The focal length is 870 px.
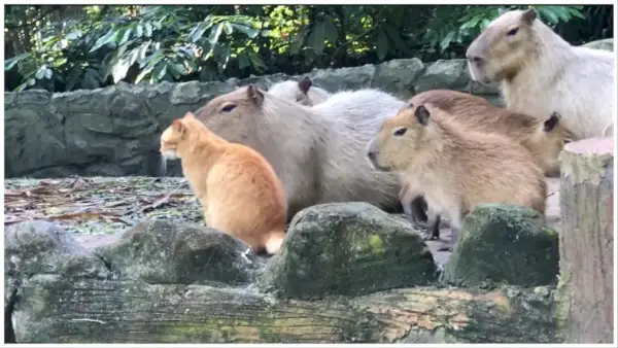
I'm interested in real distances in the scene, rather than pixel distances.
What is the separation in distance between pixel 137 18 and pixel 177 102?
4.87 feet

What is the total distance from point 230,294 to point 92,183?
343 centimetres

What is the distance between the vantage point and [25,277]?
315 centimetres

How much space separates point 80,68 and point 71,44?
26cm

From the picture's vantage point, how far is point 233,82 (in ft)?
24.3

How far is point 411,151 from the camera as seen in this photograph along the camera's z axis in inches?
134

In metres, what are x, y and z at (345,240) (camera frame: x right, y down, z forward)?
(0.12, 0.22, 2.90)

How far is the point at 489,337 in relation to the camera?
2.83m

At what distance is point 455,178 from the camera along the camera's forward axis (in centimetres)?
330

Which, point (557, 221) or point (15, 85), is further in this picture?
point (15, 85)

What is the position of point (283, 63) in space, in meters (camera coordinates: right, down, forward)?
(-0.25, -1.11, 8.74)

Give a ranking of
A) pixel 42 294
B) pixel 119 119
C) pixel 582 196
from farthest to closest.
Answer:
pixel 119 119 → pixel 42 294 → pixel 582 196

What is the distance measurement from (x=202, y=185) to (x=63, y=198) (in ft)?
6.50

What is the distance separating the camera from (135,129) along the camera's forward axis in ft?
24.9

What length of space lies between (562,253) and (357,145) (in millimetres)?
1938

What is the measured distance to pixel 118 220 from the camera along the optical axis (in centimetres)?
457

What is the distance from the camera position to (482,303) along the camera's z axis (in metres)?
2.82

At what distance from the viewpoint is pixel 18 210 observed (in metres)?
5.05

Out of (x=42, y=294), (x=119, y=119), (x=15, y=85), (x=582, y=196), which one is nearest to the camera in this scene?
(x=582, y=196)

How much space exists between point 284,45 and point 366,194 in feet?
14.5

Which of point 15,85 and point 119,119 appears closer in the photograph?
point 119,119

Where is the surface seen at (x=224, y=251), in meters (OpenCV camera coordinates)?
(-0.30, 0.27, 3.05)

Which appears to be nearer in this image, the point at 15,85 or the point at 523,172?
the point at 523,172
